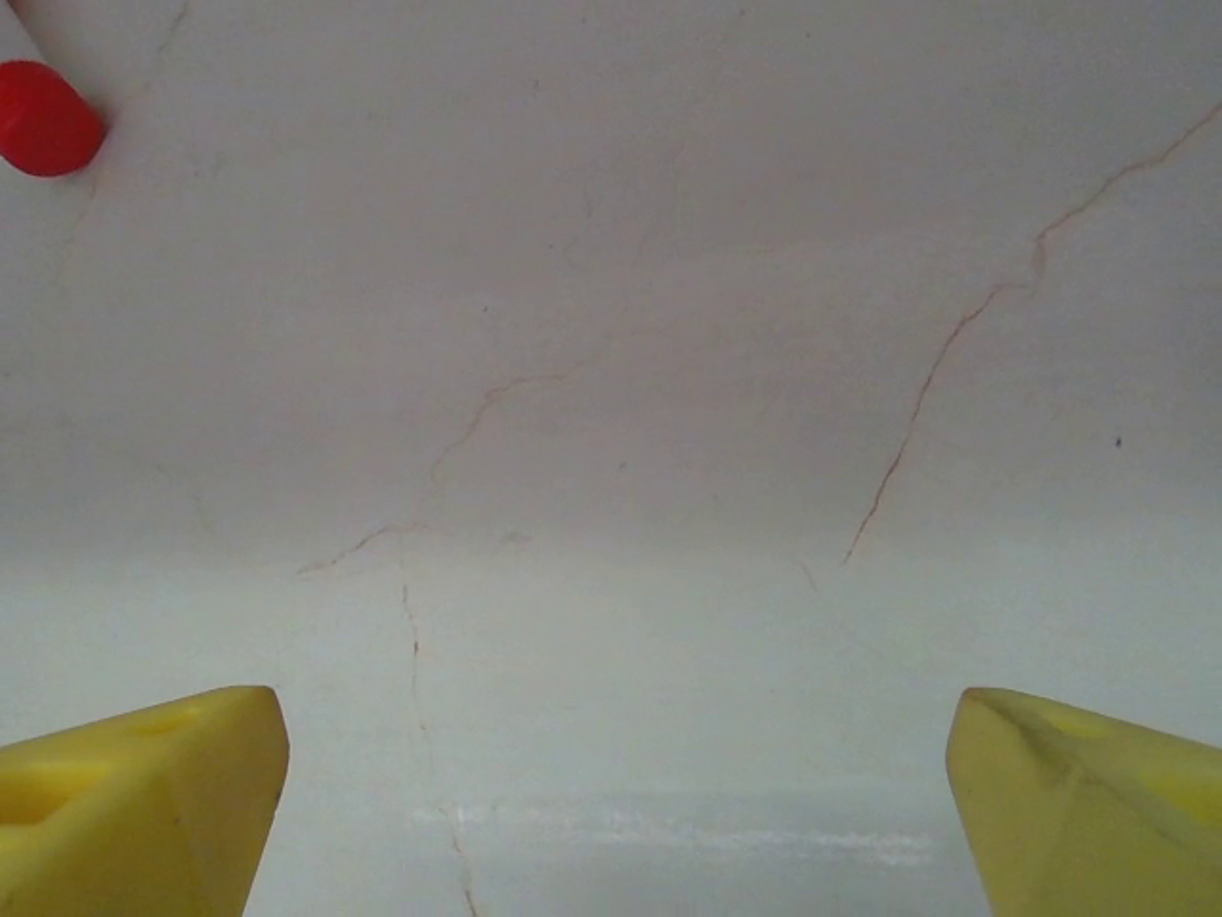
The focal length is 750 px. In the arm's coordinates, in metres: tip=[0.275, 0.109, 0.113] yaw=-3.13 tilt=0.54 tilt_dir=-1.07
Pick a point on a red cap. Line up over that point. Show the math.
Red cap: at (42, 119)
Spot straight below the gripper: (724, 595)
Error right in the image ~ -0.205 m
Error up in the image ~ 0.136 m
Image right, in the arm's axes = (cos(yaw), sin(yaw)) = (cos(-3.13), sin(-3.13)) = (-1.000, -0.012)
Image up, in the arm's axes = (-sin(yaw), cos(yaw)) = (0.012, -1.000)
Move = error right * image right + error up * image up = -0.205 * (-1.000, -0.012) + 0.136 * (0.012, -1.000) = (0.207, -0.134) m
New position = tip + move = (0.275, 0.109) + (0.207, -0.134) = (0.482, -0.025) m
Distance to move = sqrt(0.207**2 + (-0.134)**2) = 0.247 m
Lined up to begin with (within 0.02 m)? 0.247 >= 0.02, so no
